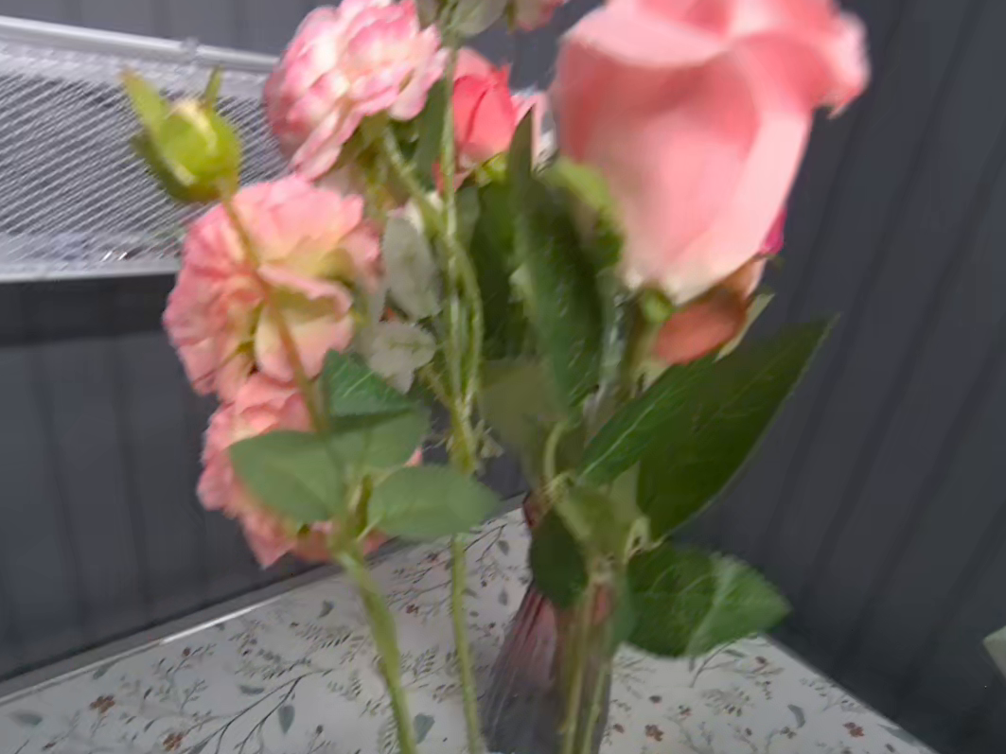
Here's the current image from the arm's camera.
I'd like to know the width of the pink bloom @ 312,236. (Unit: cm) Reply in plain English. About 5.3 cm, judging by the image.
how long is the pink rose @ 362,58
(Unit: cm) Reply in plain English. 6.0 cm, roughly.
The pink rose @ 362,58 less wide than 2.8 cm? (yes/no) No.
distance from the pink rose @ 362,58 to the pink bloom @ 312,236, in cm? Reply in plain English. They're about 6.0 cm apart.
